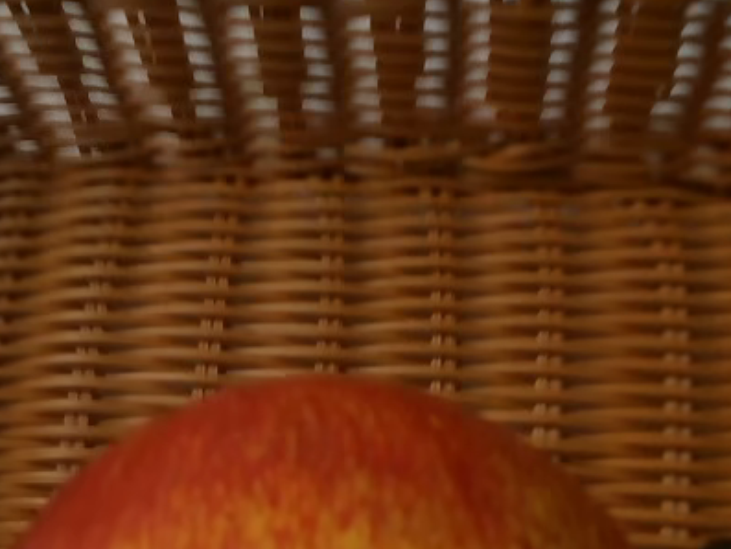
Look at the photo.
| pixel column 332, row 107 distance to camera | 26.7 centimetres |
| viewer distance to pixel column 151, row 487 | 9.6 centimetres |
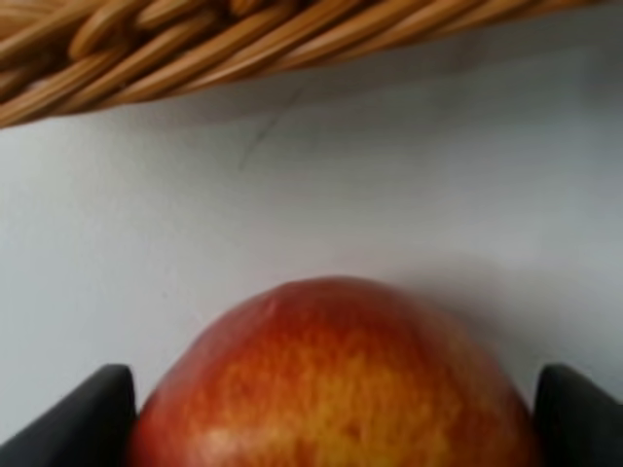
| the apple at column 331, row 379 distance to camera | 8.6 centimetres |
| viewer distance to pixel column 34, row 29 | 8.2 centimetres |
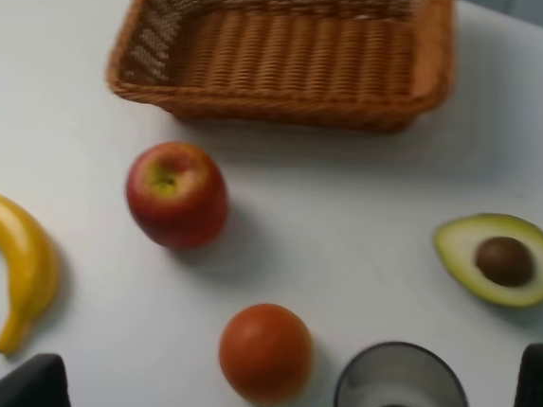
| the apple at column 177, row 195 distance to camera | 40.6 centimetres |
| viewer distance to pixel column 97, row 130 | 54.9 centimetres |
